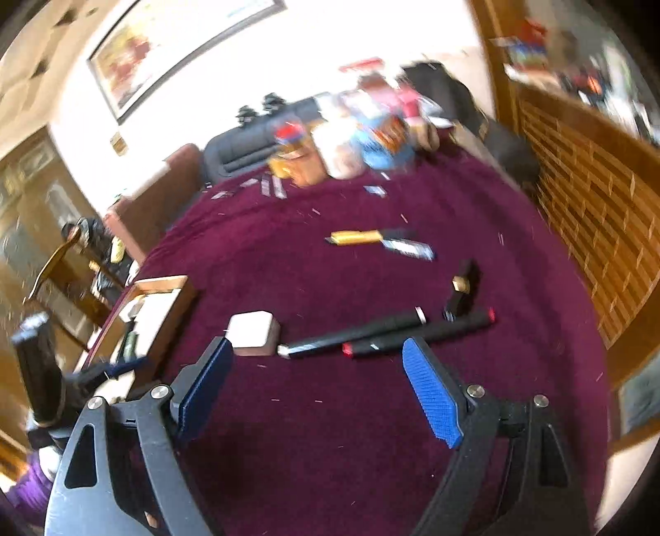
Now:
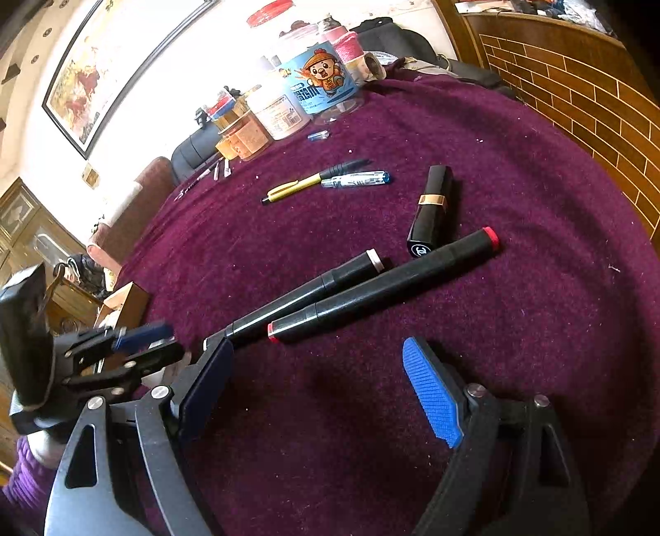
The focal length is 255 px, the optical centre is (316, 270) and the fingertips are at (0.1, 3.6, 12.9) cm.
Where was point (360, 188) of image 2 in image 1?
[412, 257]
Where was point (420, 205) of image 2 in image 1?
[453, 283]
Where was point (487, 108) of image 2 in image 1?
[512, 212]
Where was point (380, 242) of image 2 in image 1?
[423, 303]
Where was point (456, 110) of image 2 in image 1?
[489, 205]
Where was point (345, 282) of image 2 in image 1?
[401, 327]
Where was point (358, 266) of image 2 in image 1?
[410, 318]
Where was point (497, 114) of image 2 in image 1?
[517, 222]
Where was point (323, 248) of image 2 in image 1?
[381, 296]
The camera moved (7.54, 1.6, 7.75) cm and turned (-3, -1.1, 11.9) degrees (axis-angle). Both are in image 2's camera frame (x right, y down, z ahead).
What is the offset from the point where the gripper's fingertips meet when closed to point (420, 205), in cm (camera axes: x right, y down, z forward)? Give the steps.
In image 1: (453, 283)
Lens distortion: too large to triangulate
Depth ≈ 14.7 cm
Right of the camera ≈ 6.6 cm
Down from the camera ≈ -4.1 cm
From the fingertips = (right, down, depth) − fingertips = (6.6, -4.1, 14.7) − (0.1, 3.6, 12.9) = (6.5, -7.7, 1.8) cm
Would the fingertips close on that exact spot? no
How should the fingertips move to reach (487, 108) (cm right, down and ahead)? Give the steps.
In image 1: (512, 212)
Lens distortion: too large to triangulate
Depth ≈ 15.5 cm
Right of the camera ≈ 15.4 cm
Down from the camera ≈ -14.7 cm
From the fingertips = (right, down, depth) − fingertips = (15.4, -14.7, 15.5) − (0.1, 3.6, 12.9) = (15.3, -18.3, 2.6) cm
Would the fingertips close on that exact spot? no
